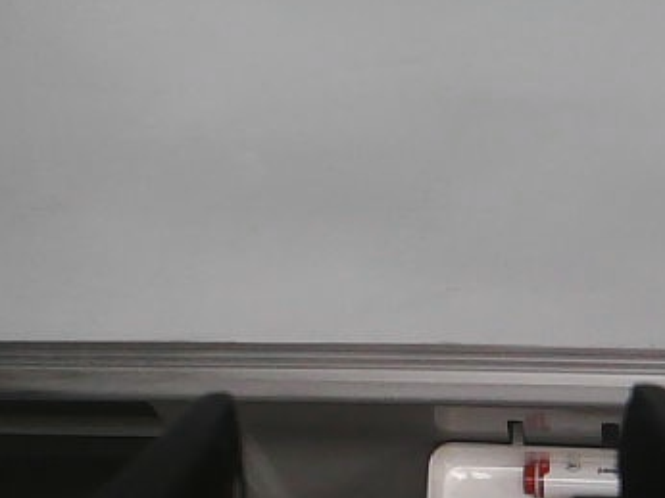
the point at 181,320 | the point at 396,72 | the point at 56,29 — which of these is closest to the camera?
the point at 396,72

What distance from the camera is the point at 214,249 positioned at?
0.298 meters

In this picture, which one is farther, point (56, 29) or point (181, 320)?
point (181, 320)

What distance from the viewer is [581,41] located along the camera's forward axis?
0.241m

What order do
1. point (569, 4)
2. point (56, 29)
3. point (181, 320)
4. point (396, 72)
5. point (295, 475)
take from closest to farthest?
point (569, 4) → point (396, 72) → point (56, 29) → point (181, 320) → point (295, 475)

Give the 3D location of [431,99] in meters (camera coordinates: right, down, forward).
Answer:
(0.027, -0.042, 0.259)

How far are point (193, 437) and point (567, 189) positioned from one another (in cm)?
18.0

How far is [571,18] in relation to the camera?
239 millimetres

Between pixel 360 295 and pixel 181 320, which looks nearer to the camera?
pixel 360 295

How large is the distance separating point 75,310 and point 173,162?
6.6cm

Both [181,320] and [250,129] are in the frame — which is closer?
[250,129]

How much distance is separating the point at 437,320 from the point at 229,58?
0.325ft

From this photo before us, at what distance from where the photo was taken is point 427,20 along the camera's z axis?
250mm

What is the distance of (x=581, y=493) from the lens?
410 millimetres

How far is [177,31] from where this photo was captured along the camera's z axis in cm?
27.1

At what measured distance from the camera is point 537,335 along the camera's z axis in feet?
0.923

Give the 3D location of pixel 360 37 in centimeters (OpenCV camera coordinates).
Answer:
(0.8, -5.8, 25.7)

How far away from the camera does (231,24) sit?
26.6cm

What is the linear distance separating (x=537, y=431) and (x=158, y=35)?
0.239m

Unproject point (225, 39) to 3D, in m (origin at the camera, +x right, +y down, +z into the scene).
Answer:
(-0.030, -0.059, 0.268)

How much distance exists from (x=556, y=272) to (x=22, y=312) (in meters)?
0.176

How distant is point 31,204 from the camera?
309 millimetres

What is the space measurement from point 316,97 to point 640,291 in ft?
0.358
